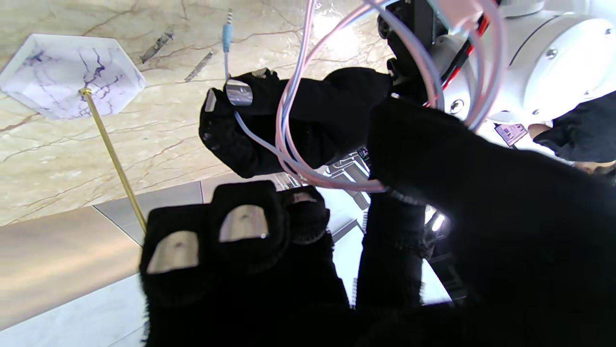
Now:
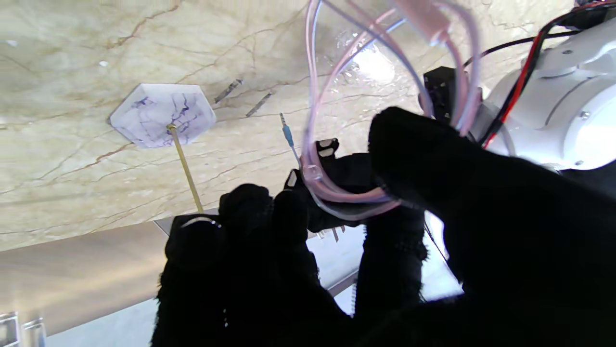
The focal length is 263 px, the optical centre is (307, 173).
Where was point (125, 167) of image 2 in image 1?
[37, 144]
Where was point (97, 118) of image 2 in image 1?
out of view
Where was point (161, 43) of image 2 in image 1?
out of view
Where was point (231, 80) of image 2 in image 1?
[158, 34]
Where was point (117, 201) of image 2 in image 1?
[37, 186]
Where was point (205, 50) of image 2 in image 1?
out of view
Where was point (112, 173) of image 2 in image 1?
[20, 152]
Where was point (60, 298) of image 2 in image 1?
out of view
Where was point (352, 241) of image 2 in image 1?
hidden
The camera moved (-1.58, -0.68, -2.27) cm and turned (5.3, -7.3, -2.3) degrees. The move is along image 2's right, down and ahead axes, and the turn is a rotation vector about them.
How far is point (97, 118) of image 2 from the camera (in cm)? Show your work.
In image 1: out of view, so can't triangulate
Estimated depth ≈ 24.7 cm
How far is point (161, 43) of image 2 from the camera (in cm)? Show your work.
In image 1: out of view, so can't triangulate
Estimated depth ≈ 21.4 cm
